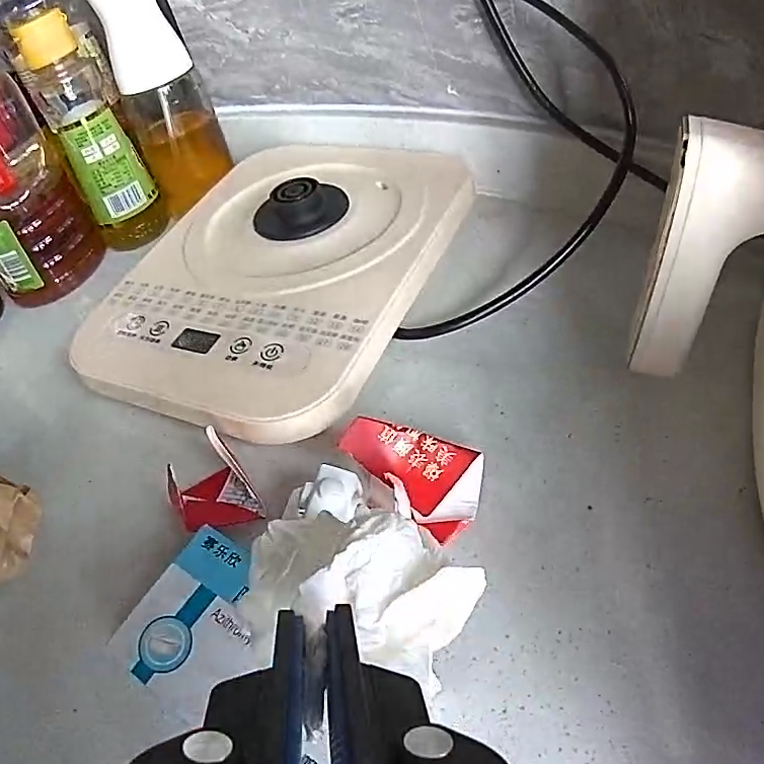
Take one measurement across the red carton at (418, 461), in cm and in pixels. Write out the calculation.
True span ~ 5.8 cm
Opposite edges: (366, 416), (476, 511)
Apparent span = sqrt((476 - 366)**2 + (511 - 416)**2) = 145 px
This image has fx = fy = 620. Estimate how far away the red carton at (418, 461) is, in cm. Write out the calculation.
Depth = focal length * true span / apparent span = 620 * 5.8 / 145 = 24.8 cm
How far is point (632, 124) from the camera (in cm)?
21.7
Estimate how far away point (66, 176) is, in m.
0.38
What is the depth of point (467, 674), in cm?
20.6
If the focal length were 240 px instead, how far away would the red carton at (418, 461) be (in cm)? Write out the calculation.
Depth = focal length * true span / apparent span = 240 * 5.8 / 145 = 9.6 cm
